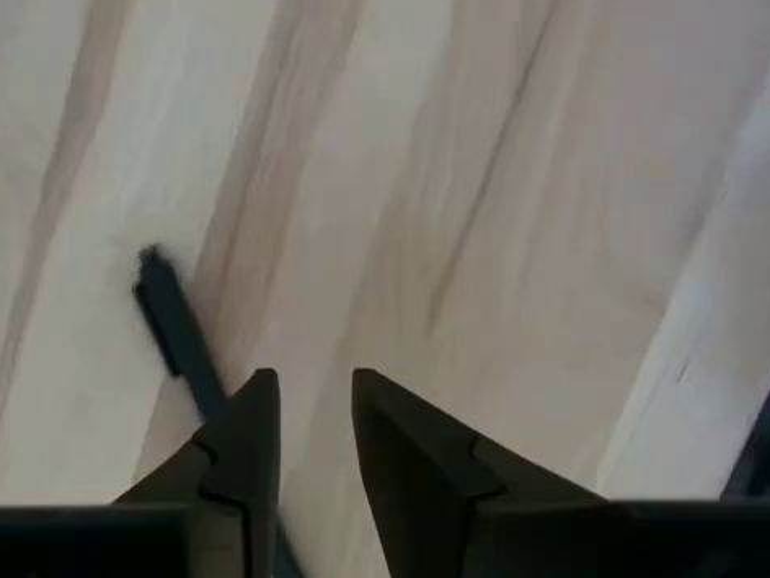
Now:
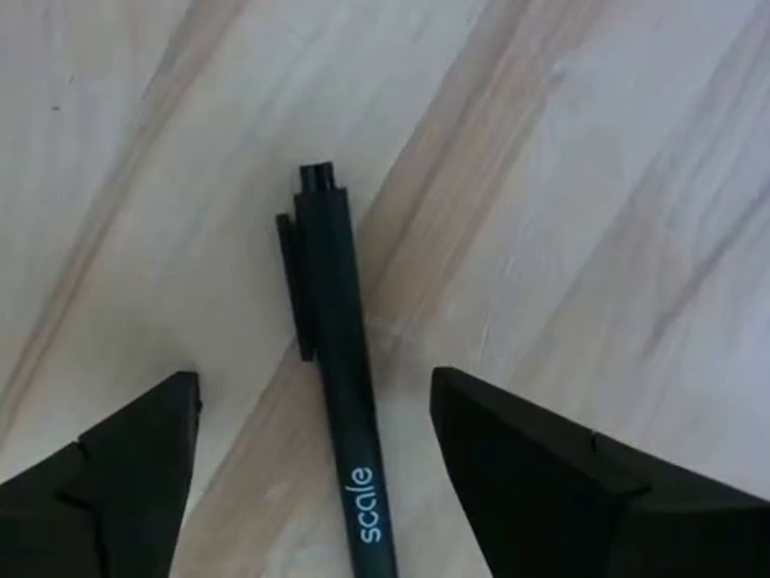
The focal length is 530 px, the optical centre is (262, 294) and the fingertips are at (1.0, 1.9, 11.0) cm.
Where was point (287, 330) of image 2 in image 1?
[160, 360]
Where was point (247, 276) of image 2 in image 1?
[124, 330]
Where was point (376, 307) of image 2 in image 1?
[218, 332]
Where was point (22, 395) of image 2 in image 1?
out of view
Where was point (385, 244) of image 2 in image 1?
[214, 287]
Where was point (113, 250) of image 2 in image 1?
[35, 324]
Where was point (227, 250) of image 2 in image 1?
[107, 315]
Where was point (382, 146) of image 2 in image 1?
[195, 222]
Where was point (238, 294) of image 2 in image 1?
[122, 343]
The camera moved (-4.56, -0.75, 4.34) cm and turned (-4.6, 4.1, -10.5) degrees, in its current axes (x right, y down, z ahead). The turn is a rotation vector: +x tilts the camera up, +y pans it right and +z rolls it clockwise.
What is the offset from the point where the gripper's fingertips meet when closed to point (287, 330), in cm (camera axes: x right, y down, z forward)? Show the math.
Match in image 1: (160, 360)
Lens distortion: small
Corrected for the turn = (160, 360) rotated by (4.6, -4.1, 10.5) degrees = (114, 295)
Shift in x = 114 - 287 = -173 px
Pixels from centre = 114 - 262 = -148 px
Depth = (focal length × move right - pixels from centre × move ahead) / shift = (530 × (-4.56) - (-148) × 4.34) / (-173) = (-2416.8 - (-642.32)) / (-173) = -1774.48 / (-173) = 10.3 cm
Right of the camera = (x - centre x) × depth / focal length = (287 - 262) × 10.3 / 530 = 0.5 cm
Down from the camera = (y - centre y) × depth / focal length = (330 - 294) × 10.3 / 530 = 0.7 cm
From the fingertips = (right, down, depth) - fingertips = (0.5, 0.7, 10.3) - (1.0, 1.9, 11.0) = (-0.5, -1.2, -0.7) cm
Would the fingertips close on that exact spot? maybe
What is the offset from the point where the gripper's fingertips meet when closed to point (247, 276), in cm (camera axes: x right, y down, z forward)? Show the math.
Match in image 1: (124, 330)
Lens distortion: small
Corrected for the turn = (124, 330) rotated by (4.6, -4.1, 10.5) degrees = (82, 258)
Shift in x = 82 - 247 = -165 px
Pixels from centre = 82 - 262 = -180 px
Depth = (focal length × move right - pixels from centre × move ahead) / shift = (530 × (-4.56) - (-180) × 4.34) / (-165) = (-2416.8 - (-781.2)) / (-165) = -1635.6 / (-165) = 9.9 cm
Right of the camera = (x - centre x) × depth / focal length = (247 - 262) × 9.9 / 530 = -0.3 cm
Down from the camera = (y - centre y) × depth / focal length = (276 - 294) × 9.9 / 530 = -0.3 cm
From the fingertips = (right, down, depth) - fingertips = (-0.3, -0.3, 9.9) - (1.0, 1.9, 11.0) = (-1.3, -2.2, -1.1) cm
Would the fingertips close on that exact spot? no
